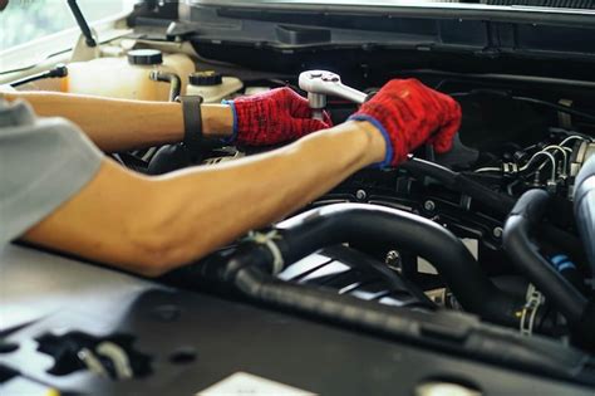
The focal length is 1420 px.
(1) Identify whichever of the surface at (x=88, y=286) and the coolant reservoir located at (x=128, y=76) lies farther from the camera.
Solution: the coolant reservoir located at (x=128, y=76)
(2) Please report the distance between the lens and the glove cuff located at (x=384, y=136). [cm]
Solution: approximately 165.6 cm
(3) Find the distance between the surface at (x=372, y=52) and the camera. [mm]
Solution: approximately 2177 mm
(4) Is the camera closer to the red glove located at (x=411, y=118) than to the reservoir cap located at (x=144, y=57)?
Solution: yes
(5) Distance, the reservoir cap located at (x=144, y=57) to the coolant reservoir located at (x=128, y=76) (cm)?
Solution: approximately 4.2 cm
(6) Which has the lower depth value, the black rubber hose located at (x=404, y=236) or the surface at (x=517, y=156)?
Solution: the black rubber hose located at (x=404, y=236)
